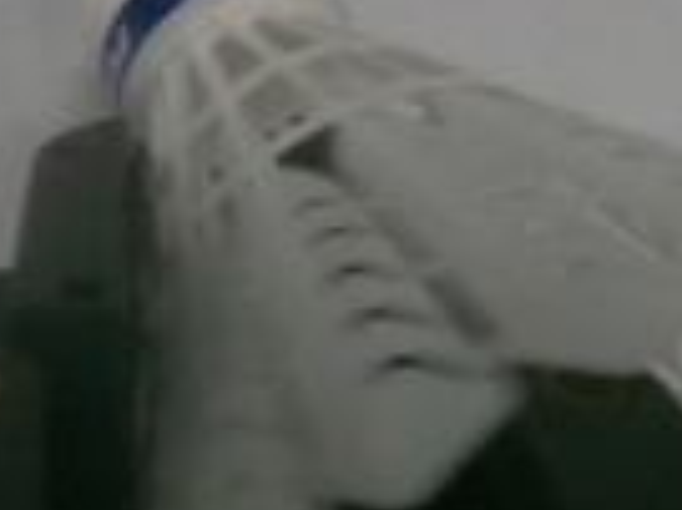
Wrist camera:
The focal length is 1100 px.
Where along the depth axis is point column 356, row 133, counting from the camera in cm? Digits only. 8.2
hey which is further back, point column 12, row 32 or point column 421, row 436 point column 12, row 32
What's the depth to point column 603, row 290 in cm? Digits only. 8.1
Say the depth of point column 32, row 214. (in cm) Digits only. 8.1
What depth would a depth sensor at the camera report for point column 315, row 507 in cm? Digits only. 7.4
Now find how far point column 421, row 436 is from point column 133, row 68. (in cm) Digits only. 3.9
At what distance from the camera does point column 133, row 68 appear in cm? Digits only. 9.1
